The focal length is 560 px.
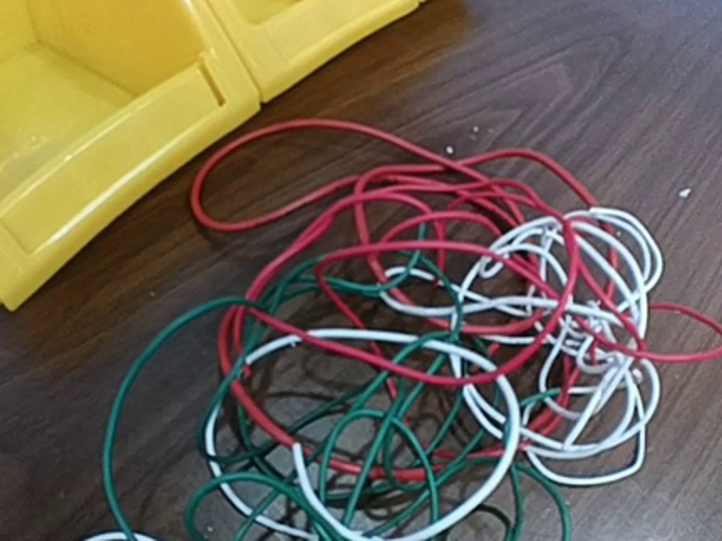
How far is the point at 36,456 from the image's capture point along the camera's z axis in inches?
5.74

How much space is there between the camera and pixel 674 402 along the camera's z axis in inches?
7.19

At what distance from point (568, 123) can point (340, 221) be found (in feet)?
0.456

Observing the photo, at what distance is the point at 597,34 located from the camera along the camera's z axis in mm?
336

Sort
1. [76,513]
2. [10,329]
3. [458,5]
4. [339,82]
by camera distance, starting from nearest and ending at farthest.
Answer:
[76,513]
[10,329]
[339,82]
[458,5]

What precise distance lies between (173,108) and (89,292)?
71mm

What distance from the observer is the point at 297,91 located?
25.7 centimetres

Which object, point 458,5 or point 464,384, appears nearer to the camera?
point 464,384

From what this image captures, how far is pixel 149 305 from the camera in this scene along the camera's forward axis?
0.598ft

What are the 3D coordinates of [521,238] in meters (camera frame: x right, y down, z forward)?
(0.058, -0.012, 0.199)

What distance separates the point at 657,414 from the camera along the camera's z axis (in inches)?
7.06

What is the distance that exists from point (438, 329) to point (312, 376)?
46mm

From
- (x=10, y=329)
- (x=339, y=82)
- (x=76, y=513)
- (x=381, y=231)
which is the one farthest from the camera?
(x=339, y=82)

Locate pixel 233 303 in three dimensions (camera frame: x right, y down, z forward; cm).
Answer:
(-4.2, 1.1, 18.1)

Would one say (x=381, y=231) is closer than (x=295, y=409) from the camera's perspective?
No

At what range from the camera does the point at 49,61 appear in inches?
9.96

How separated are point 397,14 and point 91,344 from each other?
0.674ft

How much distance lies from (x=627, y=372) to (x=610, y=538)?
58mm

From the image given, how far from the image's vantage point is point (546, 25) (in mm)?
330

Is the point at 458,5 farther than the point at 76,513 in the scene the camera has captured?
Yes

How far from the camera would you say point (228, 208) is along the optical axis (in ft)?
0.692

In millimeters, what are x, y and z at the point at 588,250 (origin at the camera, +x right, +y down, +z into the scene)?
(89, -8, 210)

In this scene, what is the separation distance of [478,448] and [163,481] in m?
0.095
